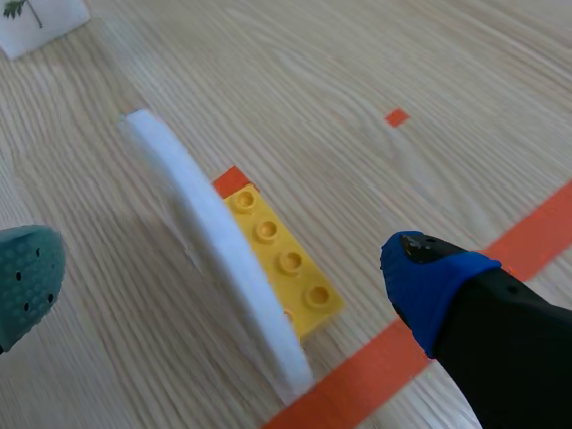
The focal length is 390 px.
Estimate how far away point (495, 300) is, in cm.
7.3
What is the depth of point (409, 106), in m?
0.197
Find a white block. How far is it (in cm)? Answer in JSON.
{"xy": [62, 13], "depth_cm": 23.3}
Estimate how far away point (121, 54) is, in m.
0.235
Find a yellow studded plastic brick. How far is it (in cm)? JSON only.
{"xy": [308, 298], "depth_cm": 13.9}
